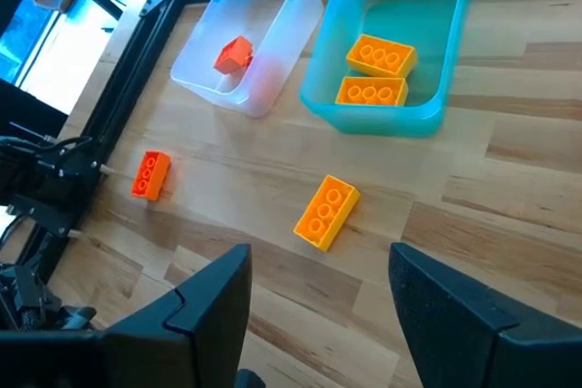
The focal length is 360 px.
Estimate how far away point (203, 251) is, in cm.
42.0
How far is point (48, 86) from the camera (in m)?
2.985
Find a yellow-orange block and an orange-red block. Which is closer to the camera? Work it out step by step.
Yellow-orange block: pixel (336, 196), depth ≈ 34.4 cm
Orange-red block: pixel (147, 184), depth ≈ 47.3 cm
Compare the depths: 34.4 < 47.3
Closer to the camera: yellow-orange block
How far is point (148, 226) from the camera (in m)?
0.479
